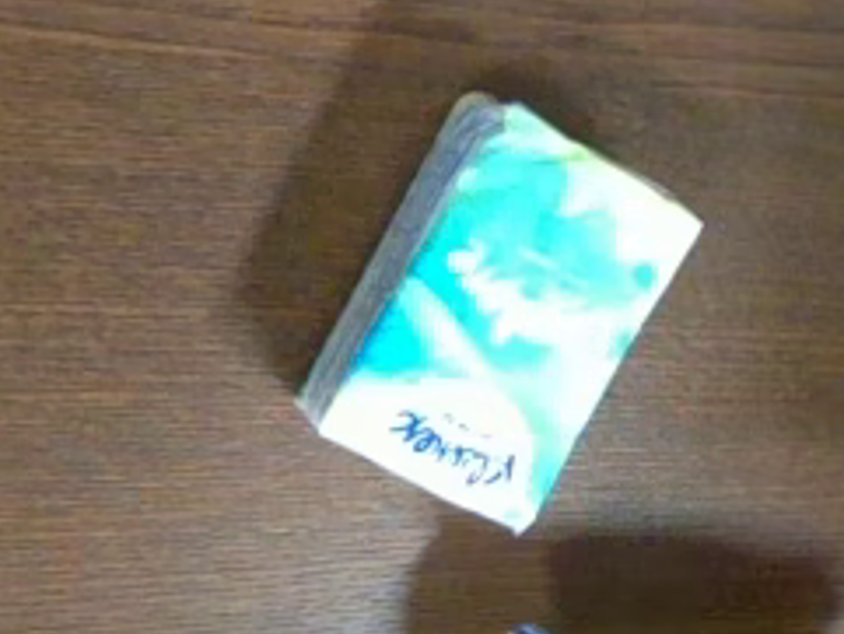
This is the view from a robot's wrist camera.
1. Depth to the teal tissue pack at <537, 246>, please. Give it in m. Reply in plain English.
The depth of the teal tissue pack at <537, 246> is 0.222 m.
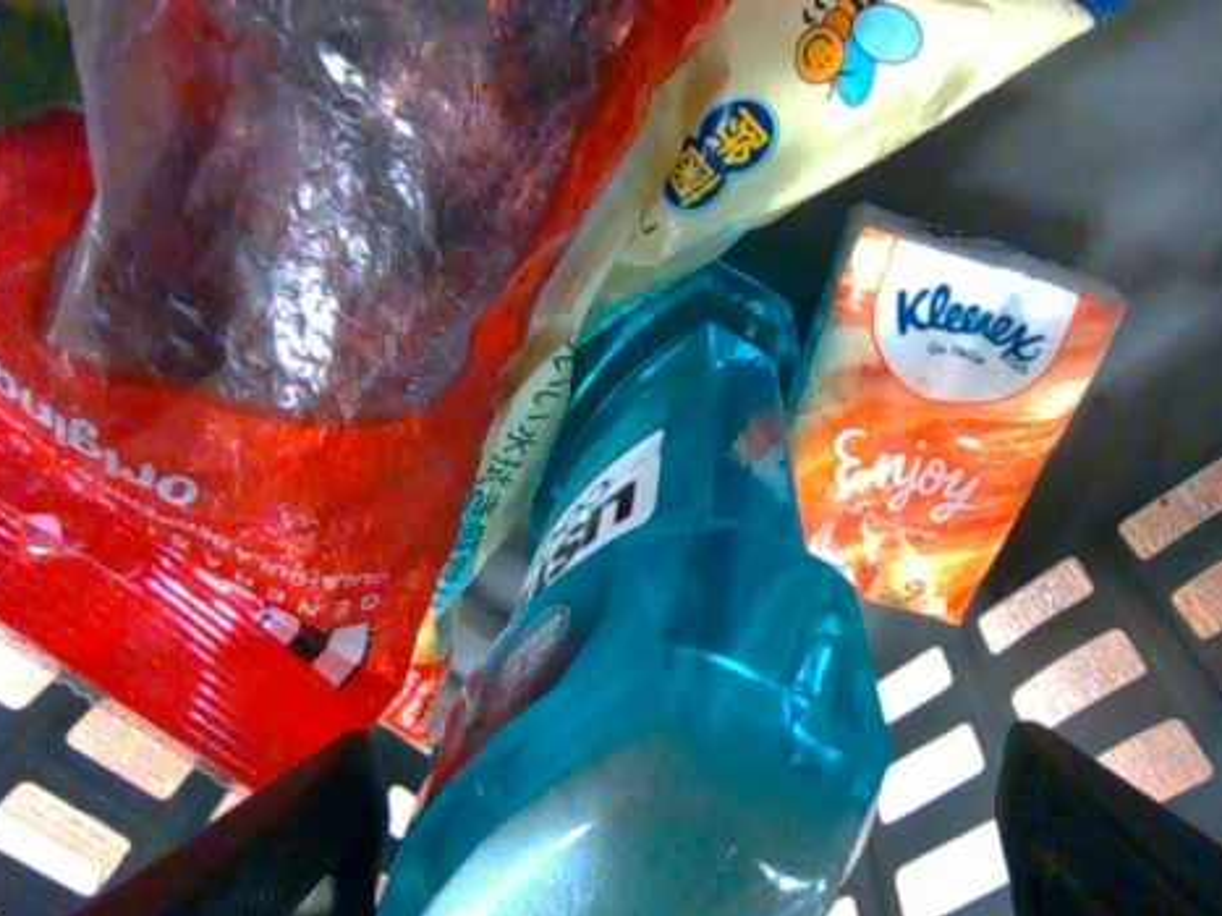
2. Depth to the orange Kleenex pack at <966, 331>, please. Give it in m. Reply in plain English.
The depth of the orange Kleenex pack at <966, 331> is 0.151 m.
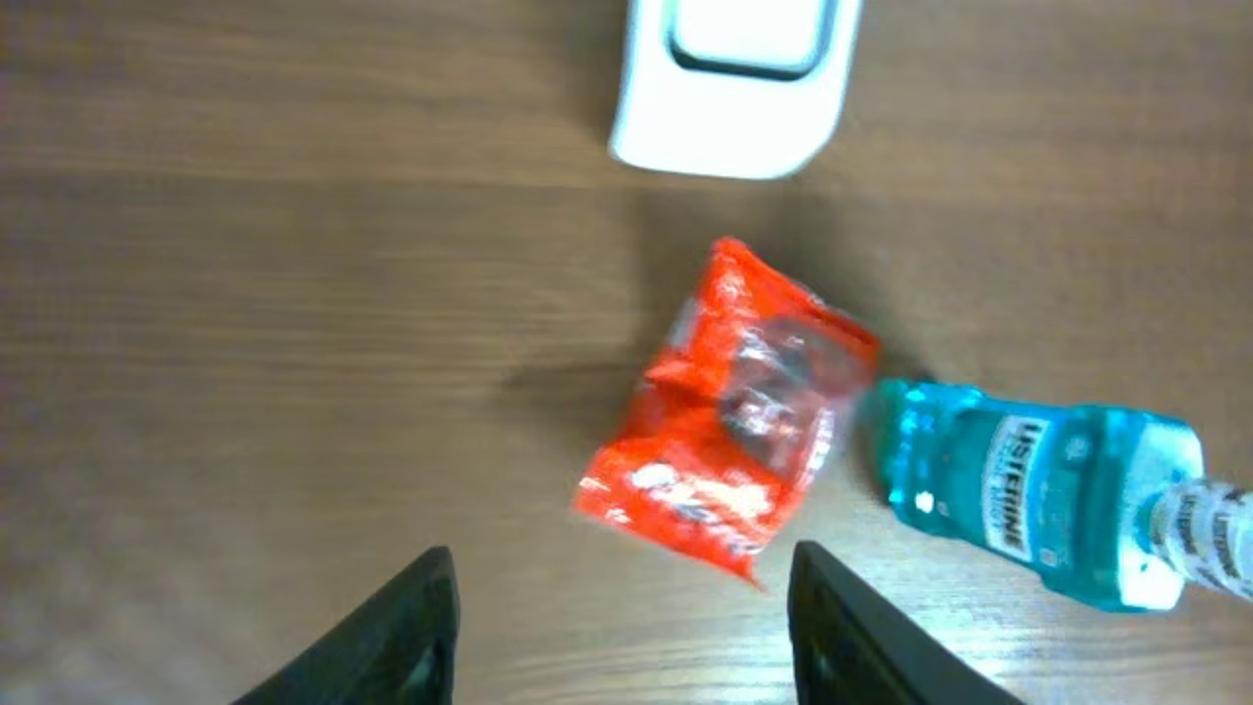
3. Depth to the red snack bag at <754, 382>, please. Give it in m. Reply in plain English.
The depth of the red snack bag at <754, 382> is 0.287 m.
